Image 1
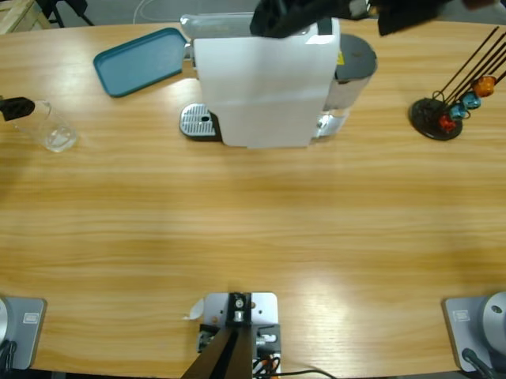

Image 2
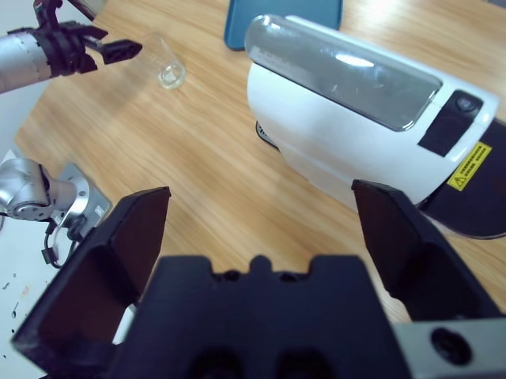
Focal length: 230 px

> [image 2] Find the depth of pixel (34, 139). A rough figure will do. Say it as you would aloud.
Sixty-six centimetres
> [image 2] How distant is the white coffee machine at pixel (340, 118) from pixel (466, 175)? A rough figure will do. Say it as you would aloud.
Twelve centimetres
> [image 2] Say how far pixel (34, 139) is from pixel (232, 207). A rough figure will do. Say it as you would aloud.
Sixty-six centimetres
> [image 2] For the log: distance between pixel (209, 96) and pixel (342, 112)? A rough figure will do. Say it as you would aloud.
Thirty-nine centimetres
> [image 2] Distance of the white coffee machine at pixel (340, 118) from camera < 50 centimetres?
Yes
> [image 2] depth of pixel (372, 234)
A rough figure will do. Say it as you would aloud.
Ten centimetres
